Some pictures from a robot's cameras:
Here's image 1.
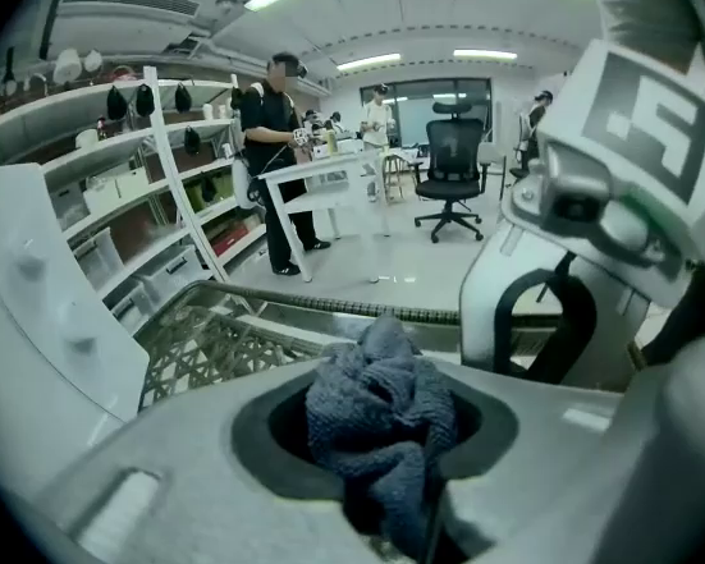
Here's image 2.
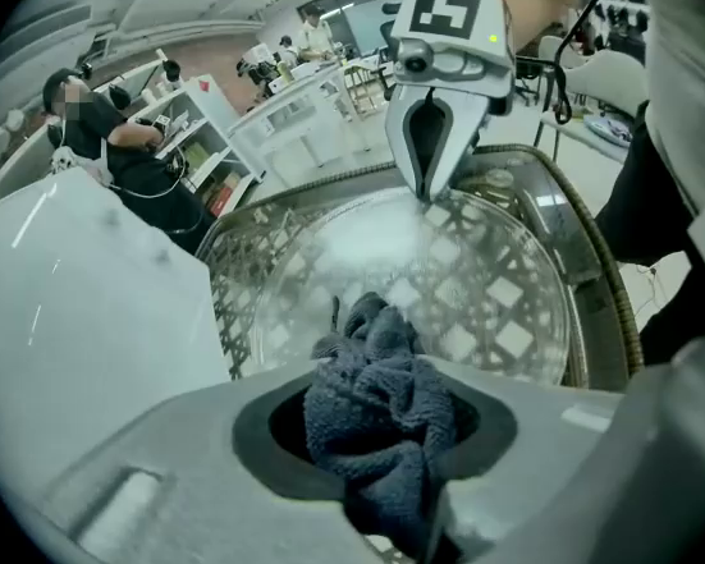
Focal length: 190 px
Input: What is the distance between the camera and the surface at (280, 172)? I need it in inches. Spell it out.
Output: eighty-two inches
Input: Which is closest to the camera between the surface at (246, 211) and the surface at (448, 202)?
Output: the surface at (448, 202)
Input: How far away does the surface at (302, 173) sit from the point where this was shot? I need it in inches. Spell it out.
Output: seventy-three inches
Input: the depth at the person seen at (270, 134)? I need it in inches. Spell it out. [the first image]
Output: thirty-seven inches
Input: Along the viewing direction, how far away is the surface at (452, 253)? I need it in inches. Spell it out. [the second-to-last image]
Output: fifty-four inches
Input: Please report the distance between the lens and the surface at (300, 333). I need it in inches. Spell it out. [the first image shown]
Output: eight inches
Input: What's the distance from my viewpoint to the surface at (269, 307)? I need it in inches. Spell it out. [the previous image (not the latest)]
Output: nine inches
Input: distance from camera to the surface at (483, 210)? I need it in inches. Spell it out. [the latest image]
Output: six inches
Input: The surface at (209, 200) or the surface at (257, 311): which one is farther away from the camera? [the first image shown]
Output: the surface at (209, 200)
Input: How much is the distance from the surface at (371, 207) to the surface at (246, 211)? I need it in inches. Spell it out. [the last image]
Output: eleven inches
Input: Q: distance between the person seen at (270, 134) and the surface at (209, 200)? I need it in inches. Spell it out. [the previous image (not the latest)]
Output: thirty-eight inches
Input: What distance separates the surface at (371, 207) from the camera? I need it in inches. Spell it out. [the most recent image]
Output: eight inches
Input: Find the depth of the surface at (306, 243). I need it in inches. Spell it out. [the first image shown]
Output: seventy-two inches
